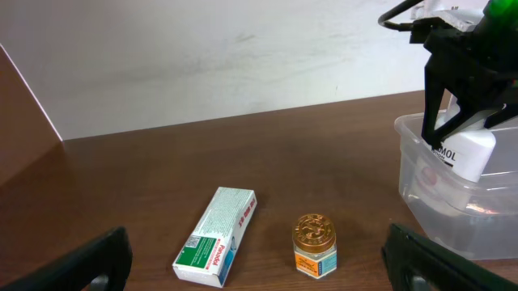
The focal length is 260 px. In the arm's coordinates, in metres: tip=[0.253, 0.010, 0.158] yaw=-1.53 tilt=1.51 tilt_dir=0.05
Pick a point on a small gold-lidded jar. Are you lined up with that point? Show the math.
Small gold-lidded jar: pixel (313, 229)
Where the gripper would land, going straight down: below the image
Gap right in the image: about 0.032 m
Gap up in the image: about 0.107 m
Image right, in the arm's axes = (cos(yaw), sin(yaw)) = (cos(-1.53), sin(-1.53)) = (0.041, -0.999)
Image up, in the arm's axes = (-sin(yaw), cos(yaw)) = (0.999, 0.041)
Move = gap right * image right + gap up * image up = 0.032 * (0.041, -0.999) + 0.107 * (0.999, 0.041) = (0.108, -0.028) m
Goal = tip + move = (0.253, 0.010) + (0.108, -0.028) = (0.361, -0.018) m
Distance to move = sqrt(0.108^2 + (-0.028)^2) = 0.112 m
Lined up (within 0.02 m)? 0.112 >= 0.02, so no
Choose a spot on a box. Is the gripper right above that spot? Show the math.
Box: pixel (202, 263)
Where the gripper would land, going straight down: below the image
Gap right in the image: about -0.076 m
Gap up in the image: about 0.096 m
Image right, in the arm's axes = (cos(yaw), sin(yaw)) = (cos(-1.53), sin(-1.53)) = (0.041, -0.999)
Image up, in the arm's axes = (-sin(yaw), cos(yaw)) = (0.999, 0.041)
Move = gap right * image right + gap up * image up = -0.076 * (0.041, -0.999) + 0.096 * (0.999, 0.041) = (0.093, 0.080) m
Goal = tip + move = (0.253, 0.010) + (0.093, 0.080) = (0.346, 0.090) m
Distance to move = sqrt(0.093^2 + 0.080^2) = 0.123 m
Lined up (within 0.02 m)? 0.123 >= 0.02, so no
